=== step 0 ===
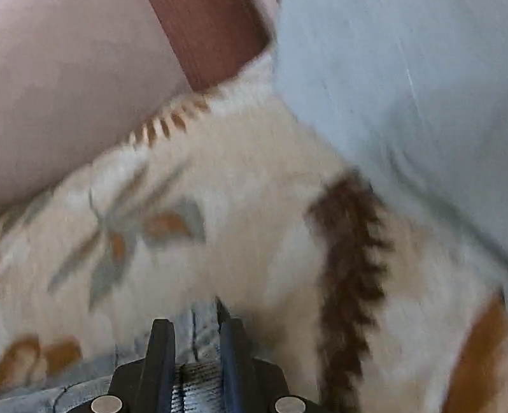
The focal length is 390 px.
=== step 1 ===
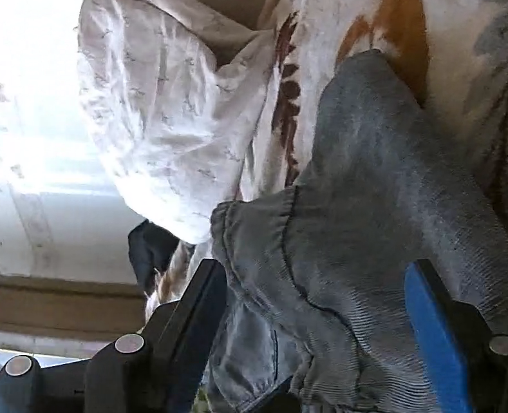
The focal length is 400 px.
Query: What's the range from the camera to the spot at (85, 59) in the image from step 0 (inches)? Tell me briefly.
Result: 15.1 inches.
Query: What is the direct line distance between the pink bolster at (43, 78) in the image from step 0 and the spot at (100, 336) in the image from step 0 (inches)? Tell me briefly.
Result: 11.5 inches
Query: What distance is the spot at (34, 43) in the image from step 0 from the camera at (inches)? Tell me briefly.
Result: Roughly 14.5 inches.
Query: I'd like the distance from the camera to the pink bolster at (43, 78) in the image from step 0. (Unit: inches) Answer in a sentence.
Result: That's 14.9 inches.
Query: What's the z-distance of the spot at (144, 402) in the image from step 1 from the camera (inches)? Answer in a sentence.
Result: It's about 2.8 inches away.
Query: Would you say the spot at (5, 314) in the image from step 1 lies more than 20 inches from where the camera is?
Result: yes
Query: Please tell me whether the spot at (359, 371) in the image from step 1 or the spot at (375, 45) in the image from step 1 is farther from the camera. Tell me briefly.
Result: Farther: the spot at (375, 45) in the image from step 1
